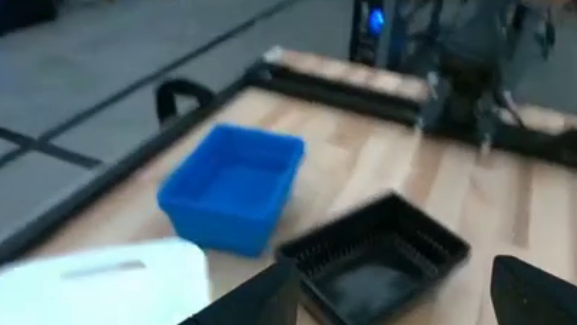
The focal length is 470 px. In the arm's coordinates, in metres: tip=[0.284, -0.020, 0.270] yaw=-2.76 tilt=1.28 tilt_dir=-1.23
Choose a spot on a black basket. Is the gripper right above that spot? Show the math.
Black basket: pixel (368, 265)
Spot straight below the gripper: below the image
Gap right in the image ≈ 0.045 m
Gap up in the image ≈ 0.283 m
Image right, in the arm's axes = (cos(yaw), sin(yaw)) = (cos(-2.76), sin(-2.76)) = (-0.928, -0.372)
Image up, in the arm's axes = (-sin(yaw), cos(yaw)) = (0.372, -0.928)
Move = gap right × image right + gap up × image up = 0.045 × (-0.928, -0.372) + 0.283 × (0.372, -0.928) = (0.064, -0.279) m
New position = tip + move = (0.284, -0.020) + (0.064, -0.279) = (0.348, -0.299) m
Distance to move = √(0.064² + (-0.279)²) = 0.286 m
Lined up (within 0.02 m)? 0.286 ≥ 0.02, so no
